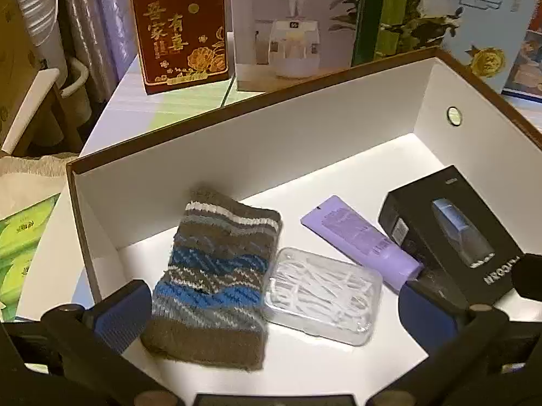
The true width of the striped knitted sock at (214, 277) is 3in.
From the purple tube at (360, 241) to the black shaver box at (448, 238) it is 3in.
The purple tube at (360, 241) has a depth from the camera of 13in.
The depth at the red gift box at (180, 22) is 16in.
For the white humidifier box at (297, 2) versus the striped knitted sock at (214, 277), closer to the camera is the striped knitted sock.
The estimated depth of the black shaver box at (448, 238) from the camera is 12in.
